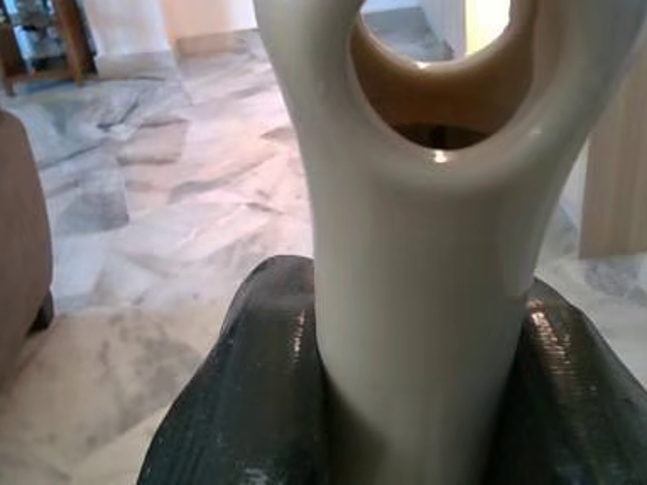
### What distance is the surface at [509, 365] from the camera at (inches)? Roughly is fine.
3 in.

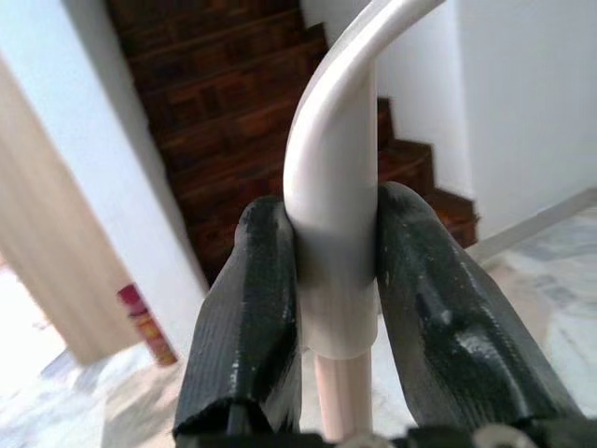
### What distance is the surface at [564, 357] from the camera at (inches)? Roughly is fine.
36 in.

